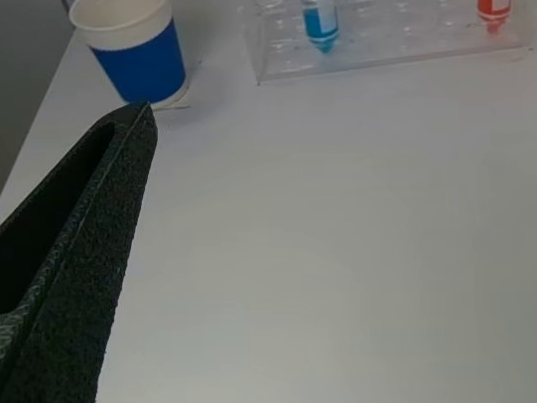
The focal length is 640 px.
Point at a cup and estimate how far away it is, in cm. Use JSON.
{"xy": [122, 13], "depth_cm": 51.6}
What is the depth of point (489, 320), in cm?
36.5
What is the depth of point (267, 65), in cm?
55.5
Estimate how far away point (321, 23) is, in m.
0.533
